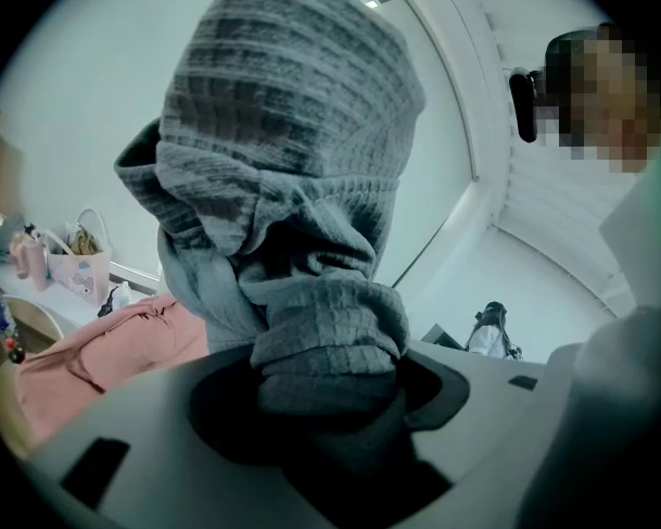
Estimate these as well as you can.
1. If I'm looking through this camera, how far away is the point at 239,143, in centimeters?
6.3 cm
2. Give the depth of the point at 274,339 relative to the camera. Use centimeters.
7.1 cm
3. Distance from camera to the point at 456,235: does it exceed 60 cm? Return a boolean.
true
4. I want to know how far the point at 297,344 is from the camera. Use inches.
2.6 in
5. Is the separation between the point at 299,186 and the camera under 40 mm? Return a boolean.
false
